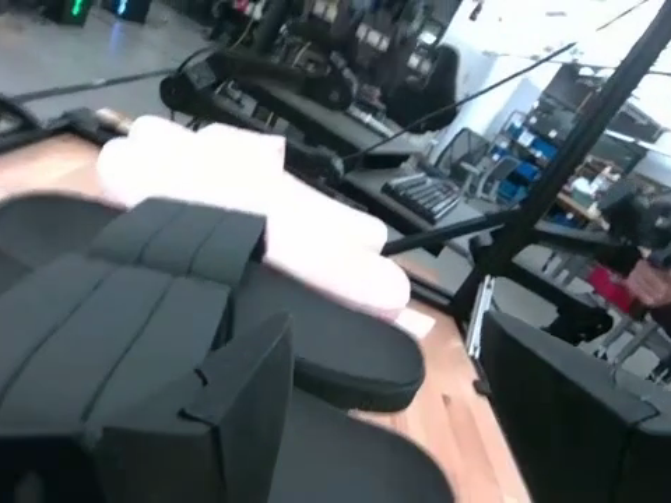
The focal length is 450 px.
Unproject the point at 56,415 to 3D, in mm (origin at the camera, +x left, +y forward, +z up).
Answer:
(75, 123, -44)

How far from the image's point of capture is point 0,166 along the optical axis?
0.544m

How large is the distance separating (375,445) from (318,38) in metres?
0.579

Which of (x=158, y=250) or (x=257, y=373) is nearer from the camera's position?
(x=257, y=373)

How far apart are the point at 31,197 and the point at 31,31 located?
4593 mm

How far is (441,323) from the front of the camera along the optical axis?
81.0cm

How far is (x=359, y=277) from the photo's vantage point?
0.339 metres

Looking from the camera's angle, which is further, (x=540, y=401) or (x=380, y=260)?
(x=380, y=260)

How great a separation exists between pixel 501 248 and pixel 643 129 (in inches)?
175.43

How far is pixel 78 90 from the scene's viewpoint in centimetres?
320.9

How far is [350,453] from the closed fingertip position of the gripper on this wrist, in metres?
0.106

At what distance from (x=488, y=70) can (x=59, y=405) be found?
503.5cm

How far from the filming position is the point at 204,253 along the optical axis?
21.1 cm

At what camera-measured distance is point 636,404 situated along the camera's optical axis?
0.061m

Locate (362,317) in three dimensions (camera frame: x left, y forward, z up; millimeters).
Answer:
(-18, 294, -43)

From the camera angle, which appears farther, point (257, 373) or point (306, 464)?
point (306, 464)

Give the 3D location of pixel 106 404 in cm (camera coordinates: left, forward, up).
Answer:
(6.2, 12.5, -4.2)

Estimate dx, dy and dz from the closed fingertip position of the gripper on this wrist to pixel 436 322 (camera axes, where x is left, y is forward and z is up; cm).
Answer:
(-16.8, 69.6, -10.7)

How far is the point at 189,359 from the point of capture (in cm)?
14.4

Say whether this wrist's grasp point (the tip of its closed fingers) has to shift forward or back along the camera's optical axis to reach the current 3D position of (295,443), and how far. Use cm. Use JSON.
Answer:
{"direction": "forward", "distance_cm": 7.5}

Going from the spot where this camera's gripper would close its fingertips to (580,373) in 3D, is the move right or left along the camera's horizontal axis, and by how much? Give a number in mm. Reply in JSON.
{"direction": "right", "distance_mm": 25}

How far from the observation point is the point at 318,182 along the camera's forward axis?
76.3 centimetres

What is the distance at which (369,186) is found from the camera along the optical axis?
44.86 inches

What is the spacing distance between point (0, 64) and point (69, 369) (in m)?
3.712

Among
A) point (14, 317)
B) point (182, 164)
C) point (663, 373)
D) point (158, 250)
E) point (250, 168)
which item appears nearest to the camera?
point (14, 317)

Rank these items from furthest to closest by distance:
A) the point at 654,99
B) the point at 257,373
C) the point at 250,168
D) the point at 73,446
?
the point at 654,99 > the point at 250,168 > the point at 257,373 > the point at 73,446

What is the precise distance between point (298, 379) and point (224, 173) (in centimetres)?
16.2
